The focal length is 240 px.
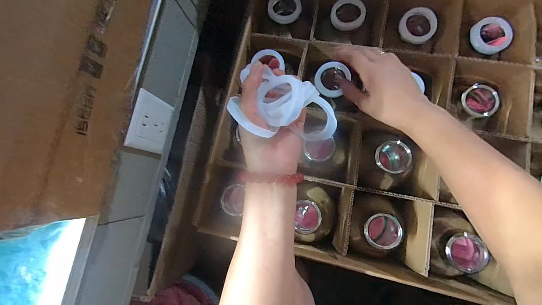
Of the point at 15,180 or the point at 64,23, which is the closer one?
the point at 15,180

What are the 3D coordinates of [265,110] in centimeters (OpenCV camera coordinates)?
(-0.6, -4.6, 25.9)

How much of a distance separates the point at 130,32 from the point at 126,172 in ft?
0.617

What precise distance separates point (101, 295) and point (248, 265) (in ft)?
0.804

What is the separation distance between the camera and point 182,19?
40.2 centimetres

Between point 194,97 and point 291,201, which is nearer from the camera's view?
point 291,201

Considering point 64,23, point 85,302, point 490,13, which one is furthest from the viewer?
point 490,13

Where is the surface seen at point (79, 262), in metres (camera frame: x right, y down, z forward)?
(-0.211, 0.121, 0.262)

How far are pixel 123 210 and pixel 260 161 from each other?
0.788 ft

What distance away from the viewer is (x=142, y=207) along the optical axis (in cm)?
39.0

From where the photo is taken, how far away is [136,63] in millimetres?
270

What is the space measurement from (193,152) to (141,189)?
0.163 m

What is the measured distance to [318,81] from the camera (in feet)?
1.284

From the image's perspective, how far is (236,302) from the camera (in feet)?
0.869

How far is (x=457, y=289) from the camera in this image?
32.8 cm

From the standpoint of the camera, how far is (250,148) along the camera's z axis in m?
0.254

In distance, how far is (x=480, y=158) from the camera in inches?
10.20

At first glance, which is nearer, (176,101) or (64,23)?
(64,23)

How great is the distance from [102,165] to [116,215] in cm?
13.3

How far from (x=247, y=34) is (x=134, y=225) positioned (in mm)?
370

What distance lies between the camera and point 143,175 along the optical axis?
37.6 centimetres

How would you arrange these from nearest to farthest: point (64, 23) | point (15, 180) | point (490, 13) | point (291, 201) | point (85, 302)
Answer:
1. point (15, 180)
2. point (64, 23)
3. point (291, 201)
4. point (85, 302)
5. point (490, 13)

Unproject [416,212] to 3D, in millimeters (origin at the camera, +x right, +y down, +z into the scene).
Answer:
(233, 96, 378)
